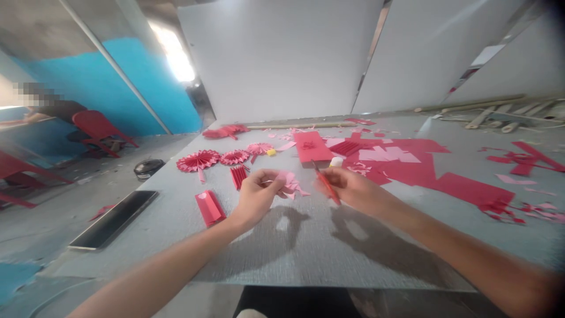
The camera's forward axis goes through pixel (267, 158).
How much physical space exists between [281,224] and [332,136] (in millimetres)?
514

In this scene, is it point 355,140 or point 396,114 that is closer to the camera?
point 355,140

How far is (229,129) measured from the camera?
0.766 m

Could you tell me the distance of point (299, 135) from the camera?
635 mm

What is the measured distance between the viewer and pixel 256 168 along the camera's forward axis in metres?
0.445

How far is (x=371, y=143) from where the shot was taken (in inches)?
20.40

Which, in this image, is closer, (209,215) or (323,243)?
(323,243)

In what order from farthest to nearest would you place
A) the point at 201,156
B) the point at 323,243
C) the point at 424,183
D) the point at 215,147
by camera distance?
1. the point at 215,147
2. the point at 201,156
3. the point at 424,183
4. the point at 323,243

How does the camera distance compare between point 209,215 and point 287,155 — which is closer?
point 209,215

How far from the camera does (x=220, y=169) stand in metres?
0.467

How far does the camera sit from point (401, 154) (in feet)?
1.462

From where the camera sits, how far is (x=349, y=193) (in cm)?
20.4

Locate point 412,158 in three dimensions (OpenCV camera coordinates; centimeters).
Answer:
(44.0, -0.2, 42.5)

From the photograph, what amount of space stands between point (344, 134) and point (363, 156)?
210 millimetres

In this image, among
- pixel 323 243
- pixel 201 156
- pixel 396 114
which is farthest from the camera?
pixel 396 114

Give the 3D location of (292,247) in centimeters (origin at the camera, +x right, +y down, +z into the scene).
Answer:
(4.4, 20.1, 24.2)

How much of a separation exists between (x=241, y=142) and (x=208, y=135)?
228 millimetres

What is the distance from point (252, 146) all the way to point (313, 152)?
0.236m

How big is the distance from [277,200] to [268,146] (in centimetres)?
28.9

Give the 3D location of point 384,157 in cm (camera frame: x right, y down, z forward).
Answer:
(36.6, -0.5, 43.6)

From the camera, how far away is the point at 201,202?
0.337m

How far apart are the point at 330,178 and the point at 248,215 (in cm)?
16.8

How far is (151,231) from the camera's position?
0.296m
